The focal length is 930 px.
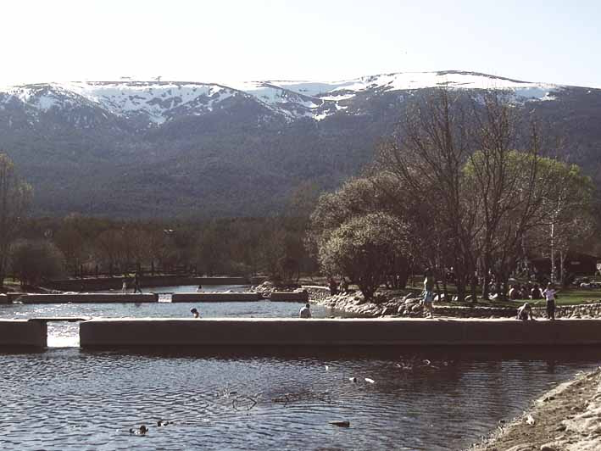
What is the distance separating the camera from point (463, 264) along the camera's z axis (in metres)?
48.0

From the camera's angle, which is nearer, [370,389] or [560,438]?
[560,438]

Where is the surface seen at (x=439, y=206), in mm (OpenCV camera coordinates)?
(7457, -1022, 49675)

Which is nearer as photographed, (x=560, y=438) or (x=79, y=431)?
(x=560, y=438)

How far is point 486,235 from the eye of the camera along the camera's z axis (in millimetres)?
46757

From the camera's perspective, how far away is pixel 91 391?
24346mm

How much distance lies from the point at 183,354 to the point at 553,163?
46.5 m

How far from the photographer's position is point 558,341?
3170cm

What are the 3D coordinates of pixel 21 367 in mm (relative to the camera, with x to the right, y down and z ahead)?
(-8772, 4467, 29225)

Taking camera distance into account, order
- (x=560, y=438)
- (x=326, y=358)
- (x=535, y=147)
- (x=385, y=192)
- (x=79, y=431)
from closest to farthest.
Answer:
(x=560, y=438), (x=79, y=431), (x=326, y=358), (x=535, y=147), (x=385, y=192)

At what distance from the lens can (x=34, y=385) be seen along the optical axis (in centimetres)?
2554

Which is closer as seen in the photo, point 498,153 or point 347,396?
point 347,396

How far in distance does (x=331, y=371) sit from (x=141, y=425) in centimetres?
868

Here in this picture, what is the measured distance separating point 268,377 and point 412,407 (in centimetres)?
587

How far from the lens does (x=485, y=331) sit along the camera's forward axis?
106 ft

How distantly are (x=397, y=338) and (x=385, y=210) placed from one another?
27823 mm

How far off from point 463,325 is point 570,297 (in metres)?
13.1

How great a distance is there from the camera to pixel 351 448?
17.4 m

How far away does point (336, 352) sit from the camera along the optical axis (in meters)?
31.7

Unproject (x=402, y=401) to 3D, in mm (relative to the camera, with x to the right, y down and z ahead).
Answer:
(2434, 4206, 22158)

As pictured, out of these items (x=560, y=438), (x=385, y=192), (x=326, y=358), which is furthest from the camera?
(x=385, y=192)

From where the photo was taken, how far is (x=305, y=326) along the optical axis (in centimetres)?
3325

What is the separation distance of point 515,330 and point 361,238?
2636cm
